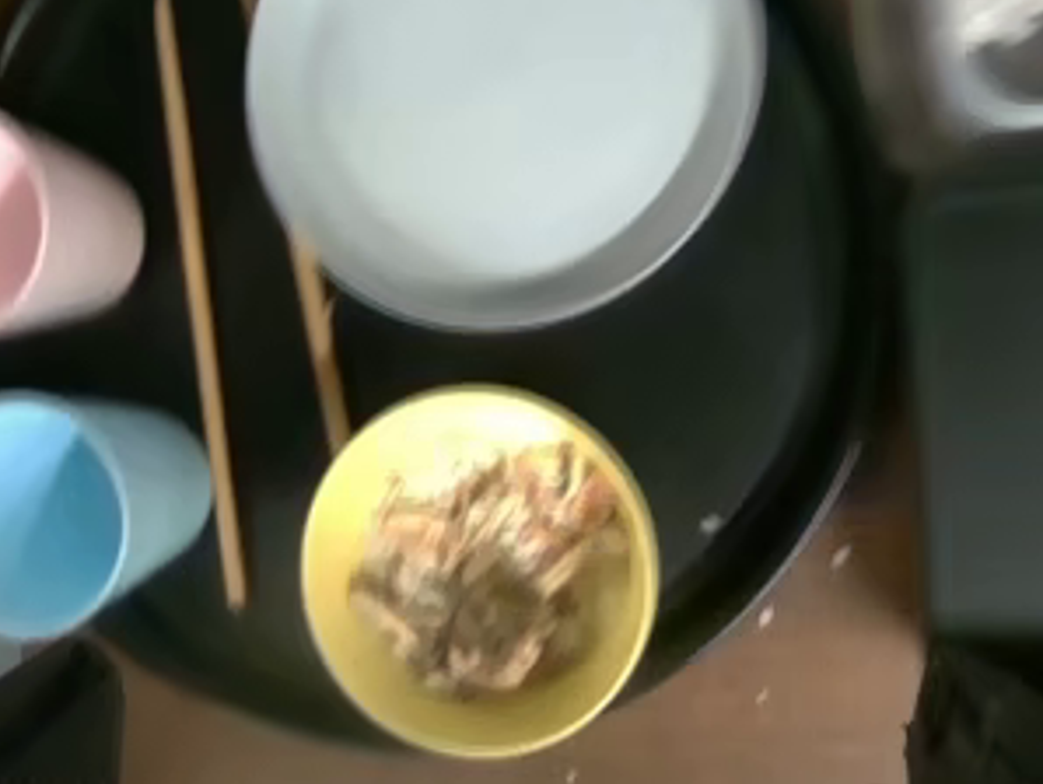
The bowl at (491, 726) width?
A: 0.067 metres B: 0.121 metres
B
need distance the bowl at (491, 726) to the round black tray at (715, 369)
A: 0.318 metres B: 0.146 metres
B
